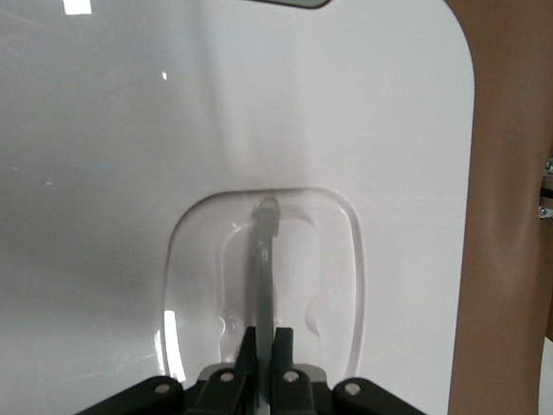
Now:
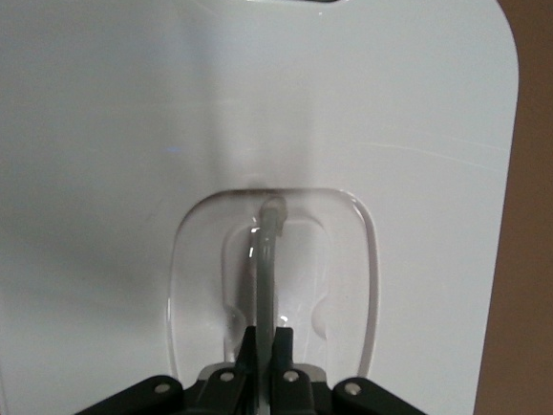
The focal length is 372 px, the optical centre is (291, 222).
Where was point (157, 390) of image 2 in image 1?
on the gripper
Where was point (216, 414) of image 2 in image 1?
on the gripper
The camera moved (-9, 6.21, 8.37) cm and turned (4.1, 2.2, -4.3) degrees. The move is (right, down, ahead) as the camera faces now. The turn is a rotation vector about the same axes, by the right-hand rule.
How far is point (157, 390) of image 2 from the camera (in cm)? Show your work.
Match in image 1: it moves with the camera, so can't triangulate
Depth ≈ 10.9 cm
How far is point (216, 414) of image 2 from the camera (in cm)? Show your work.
Match in image 1: it moves with the camera, so can't triangulate
Depth ≈ 9.2 cm
